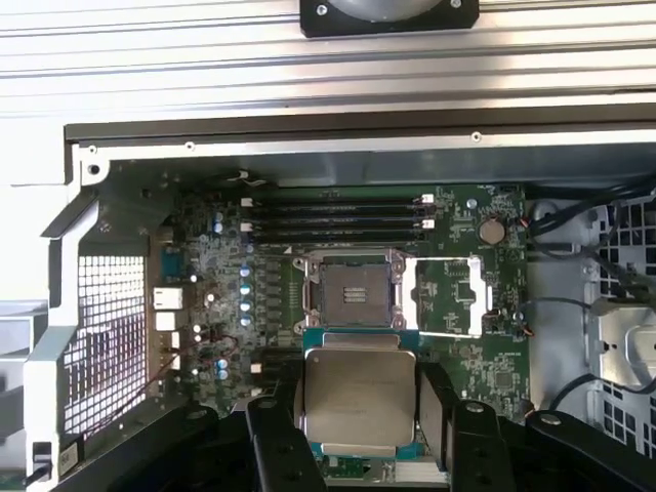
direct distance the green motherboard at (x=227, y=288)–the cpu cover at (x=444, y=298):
7.2 inches.
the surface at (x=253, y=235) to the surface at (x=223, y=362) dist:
4.3 inches.
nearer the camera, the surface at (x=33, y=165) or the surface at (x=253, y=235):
The surface at (x=33, y=165).
